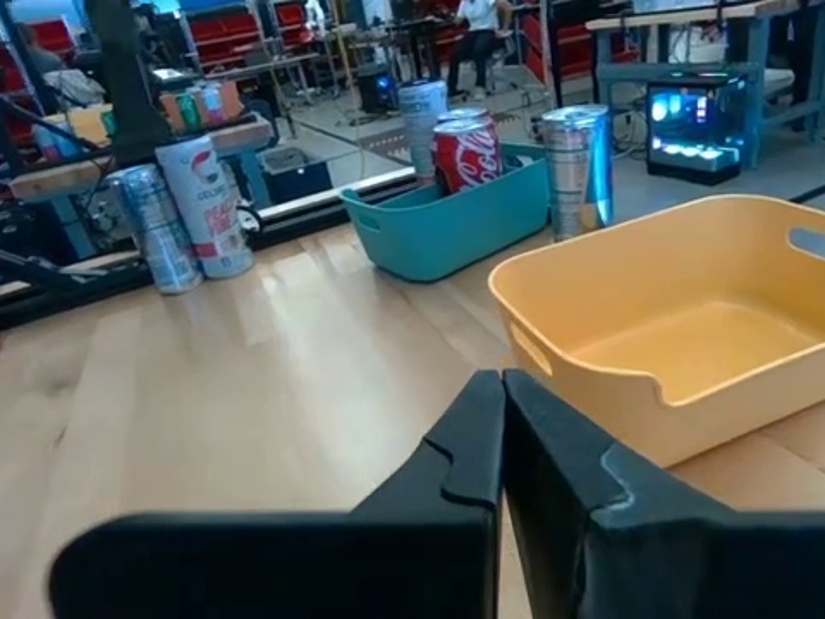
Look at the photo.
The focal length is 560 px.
Query: How far must the jaws travel forward to reach the level of the yellow tray seen at <727, 310>?
A. 565 mm
B. 276 mm
Result: B
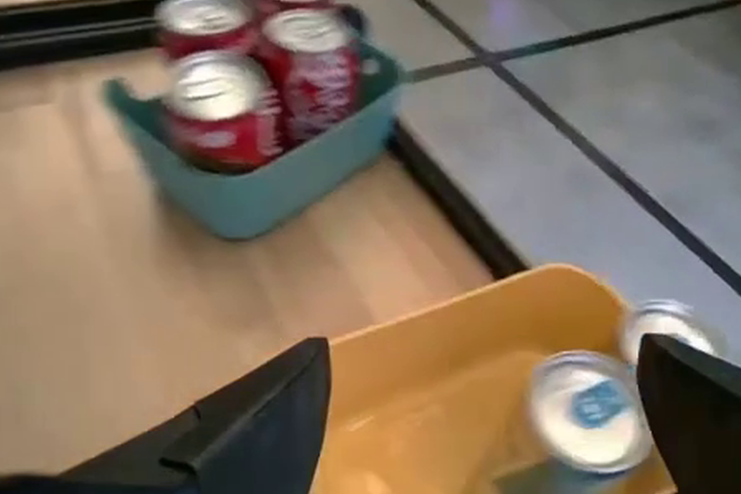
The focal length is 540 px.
Query: How far must the jaws travel forward to reach the level of the teal tray seen at <267, 189>?
A. 63 mm
B. 556 mm
C. 268 mm
D. 129 mm
Result: C
